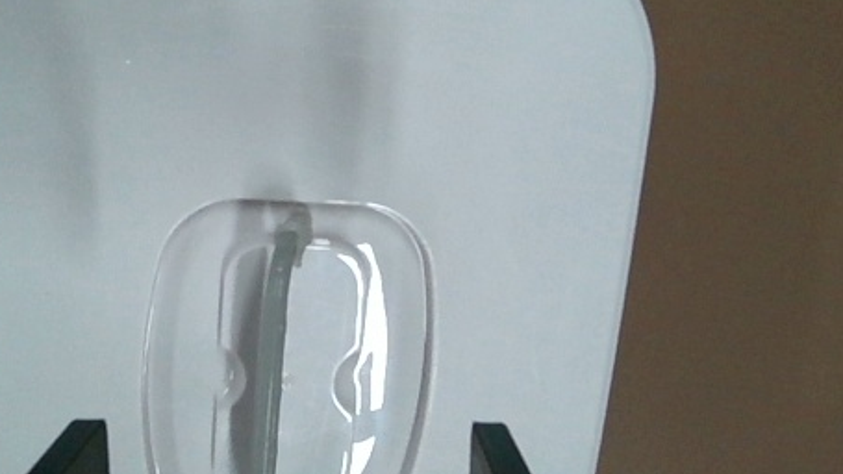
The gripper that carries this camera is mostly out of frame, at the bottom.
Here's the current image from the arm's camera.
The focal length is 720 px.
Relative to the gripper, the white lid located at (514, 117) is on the right.
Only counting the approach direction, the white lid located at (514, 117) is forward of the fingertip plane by 79 millimetres.
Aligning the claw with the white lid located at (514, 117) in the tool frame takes 69 millimetres right and 82 millimetres up.
